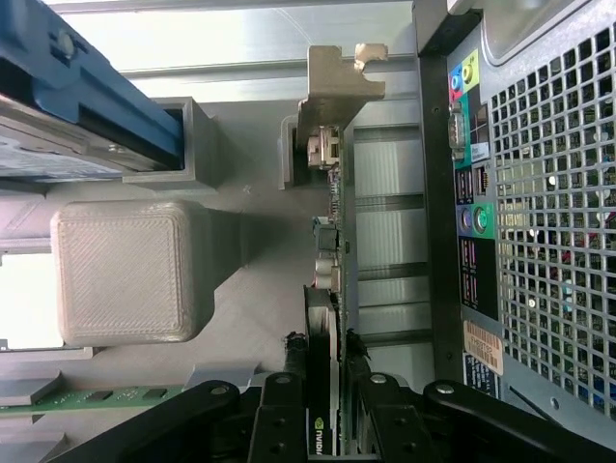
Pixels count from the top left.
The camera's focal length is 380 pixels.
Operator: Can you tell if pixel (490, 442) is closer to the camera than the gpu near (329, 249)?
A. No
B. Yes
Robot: B.
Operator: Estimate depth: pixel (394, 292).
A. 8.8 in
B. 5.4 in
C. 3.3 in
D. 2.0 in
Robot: A.
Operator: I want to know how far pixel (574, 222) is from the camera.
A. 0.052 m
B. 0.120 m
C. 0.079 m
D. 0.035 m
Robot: B.
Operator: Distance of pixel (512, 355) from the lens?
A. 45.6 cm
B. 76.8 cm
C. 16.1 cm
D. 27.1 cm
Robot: C.
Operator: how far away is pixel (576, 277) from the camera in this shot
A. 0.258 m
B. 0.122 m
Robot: B.
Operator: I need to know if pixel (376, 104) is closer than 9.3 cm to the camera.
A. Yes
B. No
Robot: B.
